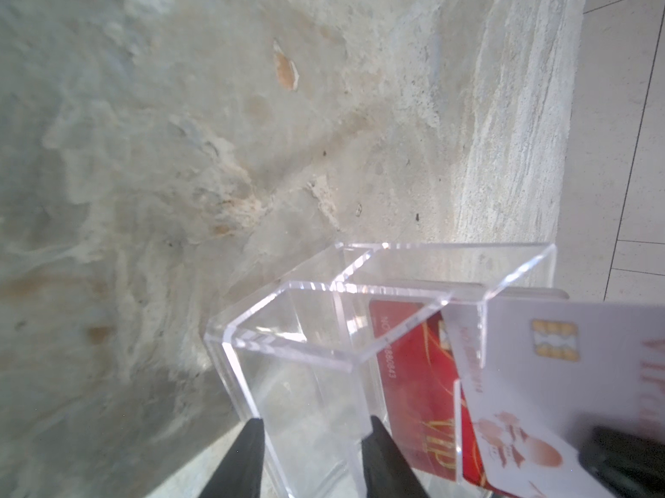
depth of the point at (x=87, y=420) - 6.5 cm
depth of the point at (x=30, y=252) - 5.6 cm
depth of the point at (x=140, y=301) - 7.1 cm
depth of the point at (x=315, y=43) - 9.8 cm
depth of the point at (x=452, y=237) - 18.7 cm
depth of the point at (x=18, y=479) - 5.7 cm
